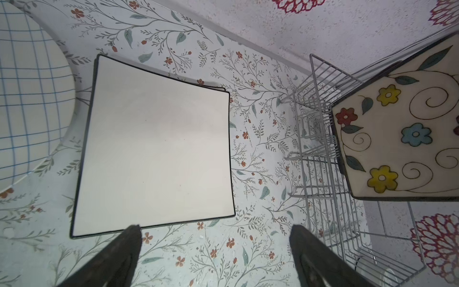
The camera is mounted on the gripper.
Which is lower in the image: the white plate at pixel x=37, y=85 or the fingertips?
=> the fingertips
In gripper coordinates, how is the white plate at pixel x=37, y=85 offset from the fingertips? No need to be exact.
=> 23 cm left, 6 cm up and 16 cm forward
